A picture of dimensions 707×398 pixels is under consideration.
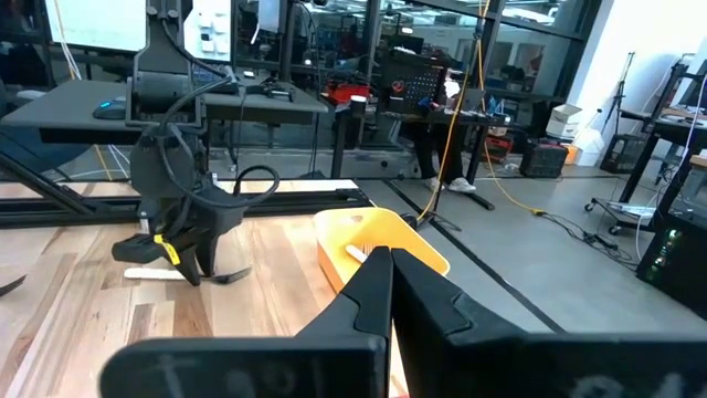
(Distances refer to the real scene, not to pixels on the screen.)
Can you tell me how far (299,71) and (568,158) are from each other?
397.5 cm

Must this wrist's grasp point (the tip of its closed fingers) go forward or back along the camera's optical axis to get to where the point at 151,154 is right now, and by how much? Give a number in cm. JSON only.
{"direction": "forward", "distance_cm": 24.1}

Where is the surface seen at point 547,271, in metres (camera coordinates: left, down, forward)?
(-1.261, 0.477, 2.394)

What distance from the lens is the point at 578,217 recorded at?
11.123 ft

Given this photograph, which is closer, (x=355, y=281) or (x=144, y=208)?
(x=355, y=281)

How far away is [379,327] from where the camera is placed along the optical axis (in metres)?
0.061

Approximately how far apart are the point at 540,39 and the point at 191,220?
5.452m

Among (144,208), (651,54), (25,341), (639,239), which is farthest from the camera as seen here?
(651,54)

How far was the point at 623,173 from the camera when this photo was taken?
5.059 meters

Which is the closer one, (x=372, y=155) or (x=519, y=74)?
(x=372, y=155)

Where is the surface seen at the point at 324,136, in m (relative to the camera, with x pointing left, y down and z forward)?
(0.369, -0.670, 3.784)

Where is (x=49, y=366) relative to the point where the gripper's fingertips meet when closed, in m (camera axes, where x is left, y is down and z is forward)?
(0.320, 0.147, 0.245)

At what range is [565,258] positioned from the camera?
261.1 cm

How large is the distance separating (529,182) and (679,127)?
158.5 centimetres

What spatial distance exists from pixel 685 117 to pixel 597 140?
241.6 cm

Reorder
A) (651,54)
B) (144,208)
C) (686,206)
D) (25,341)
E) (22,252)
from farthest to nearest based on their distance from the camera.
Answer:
(651,54), (686,206), (144,208), (22,252), (25,341)

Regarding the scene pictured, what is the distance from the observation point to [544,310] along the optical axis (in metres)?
2.002

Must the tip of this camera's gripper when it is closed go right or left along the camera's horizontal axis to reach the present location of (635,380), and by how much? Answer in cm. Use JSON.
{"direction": "right", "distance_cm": 1.7}

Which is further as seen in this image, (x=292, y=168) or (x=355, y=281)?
(x=292, y=168)

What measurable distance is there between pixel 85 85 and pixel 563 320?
7.936ft

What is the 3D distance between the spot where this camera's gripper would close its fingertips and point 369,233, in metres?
0.519

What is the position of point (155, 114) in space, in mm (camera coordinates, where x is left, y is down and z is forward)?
(235, -99, 409)

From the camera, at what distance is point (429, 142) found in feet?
10.939

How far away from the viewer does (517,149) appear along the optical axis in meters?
4.900

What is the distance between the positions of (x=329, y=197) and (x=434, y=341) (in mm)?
751

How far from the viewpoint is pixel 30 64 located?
109.02 inches

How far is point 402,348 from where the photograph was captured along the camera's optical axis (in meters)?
0.087
